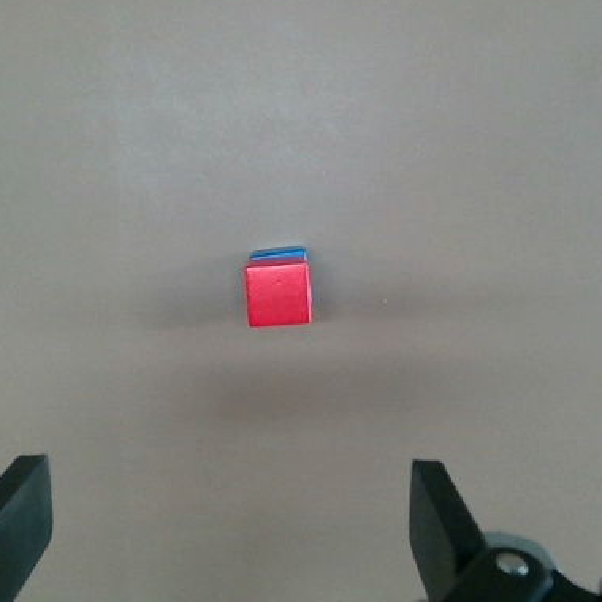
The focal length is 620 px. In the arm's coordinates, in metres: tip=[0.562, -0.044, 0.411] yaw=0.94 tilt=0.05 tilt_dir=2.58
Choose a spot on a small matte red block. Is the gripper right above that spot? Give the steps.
Small matte red block: at (278, 285)
Where the gripper would land: (260, 299)
Offset right in the picture ≈ 0.014 m
Offset up in the picture ≈ 0.010 m
Picture right, in the arm's axes = (cos(yaw), sin(yaw)) = (cos(0.94), sin(0.94)) = (0.590, 0.808)
Picture up, in the arm's axes = (-sin(yaw), cos(yaw)) = (-0.808, 0.590)
Move = offset right · picture right + offset up · picture up = 0.014 · (0.590, 0.808) + 0.010 · (-0.808, 0.590) = (0.000, 0.017) m
New position = tip + move = (0.562, -0.044) + (0.000, 0.017) = (0.562, -0.027) m
Length of the move = √(0.000² + 0.017²) = 0.017 m
Lined up (within 0.02 m)? 0.017 < 0.02, so yes
